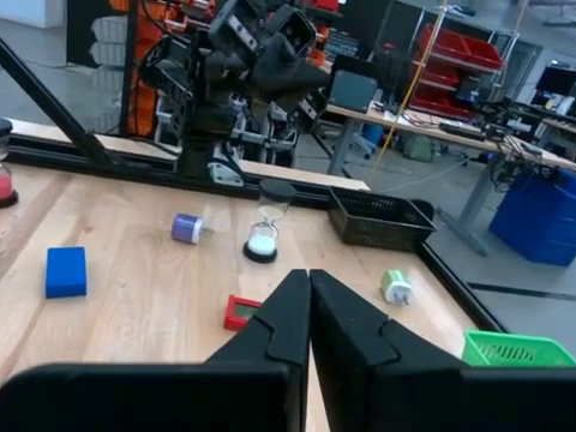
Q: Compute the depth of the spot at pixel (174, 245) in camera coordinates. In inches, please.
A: About 18.8 in.
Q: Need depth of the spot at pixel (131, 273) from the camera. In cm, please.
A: About 41.0 cm.
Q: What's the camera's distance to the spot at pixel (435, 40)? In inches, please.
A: About 173.5 in.
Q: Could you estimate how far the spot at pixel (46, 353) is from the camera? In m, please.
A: About 0.298 m.
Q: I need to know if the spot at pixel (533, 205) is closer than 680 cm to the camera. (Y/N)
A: Y.
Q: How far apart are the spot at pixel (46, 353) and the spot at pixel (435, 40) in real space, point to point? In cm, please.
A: About 495.3 cm.
